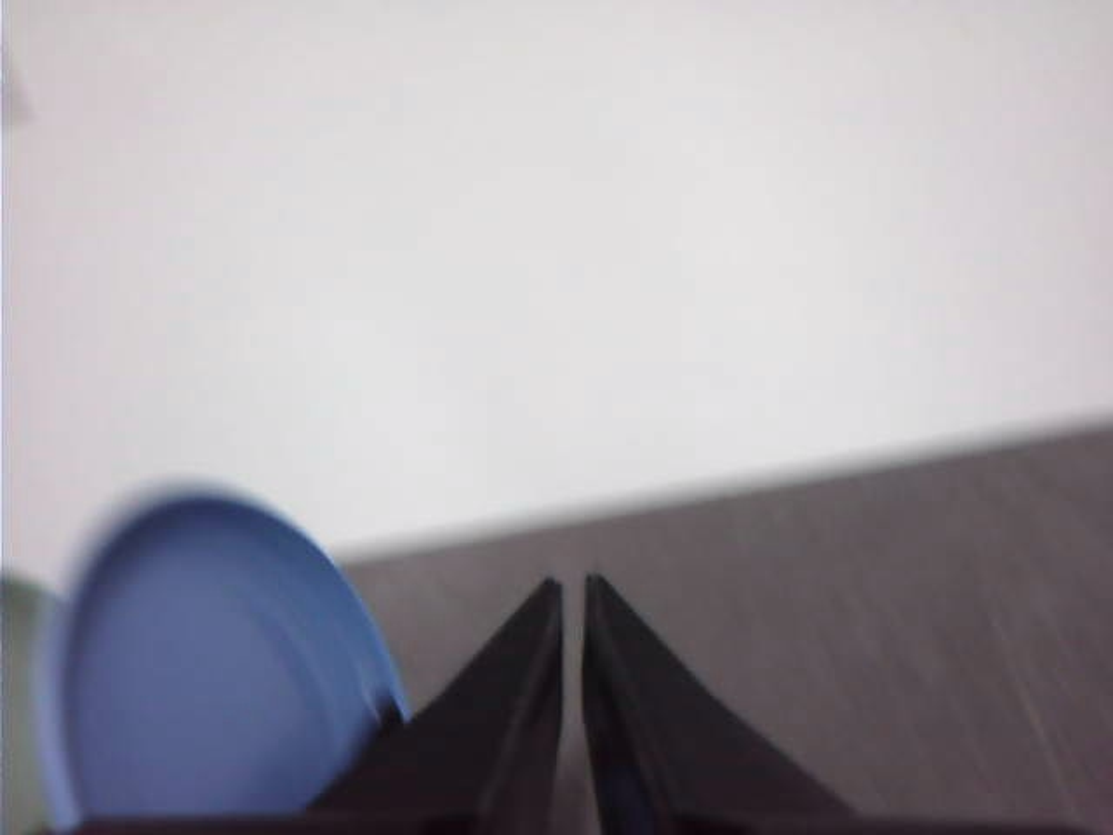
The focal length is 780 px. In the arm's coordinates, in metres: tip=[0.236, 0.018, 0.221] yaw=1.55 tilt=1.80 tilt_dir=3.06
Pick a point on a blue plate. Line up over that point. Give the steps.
Blue plate: at (211, 661)
Where the gripper would land: below the image
Error right in the image: about -0.172 m
Error up in the image: about 0.199 m
Image right, in the arm's axes = (cos(yaw), sin(yaw)) = (cos(1.55), sin(1.55)) = (0.021, 1.000)
Image up, in the arm's axes = (-sin(yaw), cos(yaw)) = (-1.000, 0.021)
Move = error right * image right + error up * image up = -0.172 * (0.021, 1.000) + 0.199 * (-1.000, 0.021) = (-0.203, -0.168) m
Goal = tip + move = (0.236, 0.018) + (-0.203, -0.168) = (0.033, -0.150) m
Distance to move = sqrt((-0.203)^2 + (-0.168)^2) = 0.264 m
Lined up before moving (within 0.02 m)? 0.264 >= 0.02, so no
